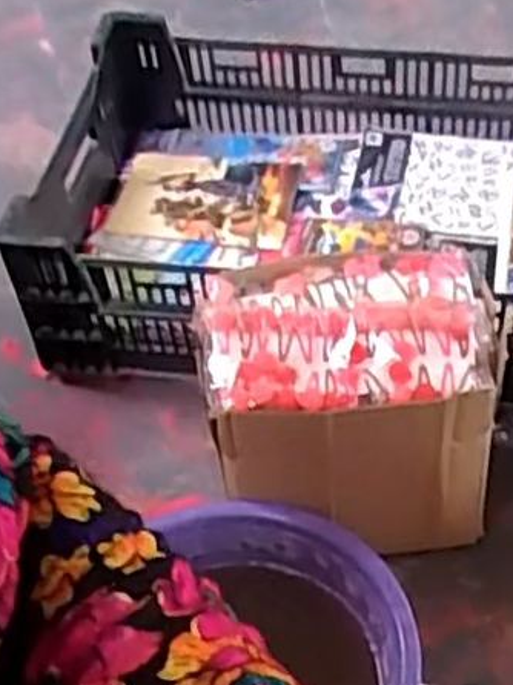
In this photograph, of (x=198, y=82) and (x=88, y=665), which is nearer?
(x=88, y=665)

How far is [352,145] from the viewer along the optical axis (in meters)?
1.285

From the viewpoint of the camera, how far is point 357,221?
118.3 cm

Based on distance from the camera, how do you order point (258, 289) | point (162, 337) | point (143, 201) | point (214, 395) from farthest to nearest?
point (143, 201)
point (162, 337)
point (258, 289)
point (214, 395)

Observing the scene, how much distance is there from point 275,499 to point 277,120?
0.597m

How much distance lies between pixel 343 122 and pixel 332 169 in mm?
80

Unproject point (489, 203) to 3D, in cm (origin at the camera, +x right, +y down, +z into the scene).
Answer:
(26.4, -15.6, 117.4)

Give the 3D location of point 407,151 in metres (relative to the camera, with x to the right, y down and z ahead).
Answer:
(0.182, -0.225, 1.257)

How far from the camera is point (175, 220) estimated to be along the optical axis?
4.050 feet

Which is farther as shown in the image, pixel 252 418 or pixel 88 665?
pixel 252 418

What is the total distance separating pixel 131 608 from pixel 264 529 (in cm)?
58.4

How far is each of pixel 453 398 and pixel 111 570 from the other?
507 mm

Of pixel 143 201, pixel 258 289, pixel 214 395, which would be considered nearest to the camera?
pixel 214 395

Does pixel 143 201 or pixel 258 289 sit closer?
pixel 258 289

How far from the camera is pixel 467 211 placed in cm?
117.2

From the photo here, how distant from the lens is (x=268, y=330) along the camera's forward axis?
821 millimetres

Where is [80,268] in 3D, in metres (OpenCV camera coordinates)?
(-0.169, -0.069, 1.040)

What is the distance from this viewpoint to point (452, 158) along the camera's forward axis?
1.230 m

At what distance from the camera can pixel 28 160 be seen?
1.451 m

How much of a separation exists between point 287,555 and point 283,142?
0.611 m

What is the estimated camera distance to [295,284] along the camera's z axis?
89.1cm

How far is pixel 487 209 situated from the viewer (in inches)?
46.05

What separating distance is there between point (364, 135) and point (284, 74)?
118 mm
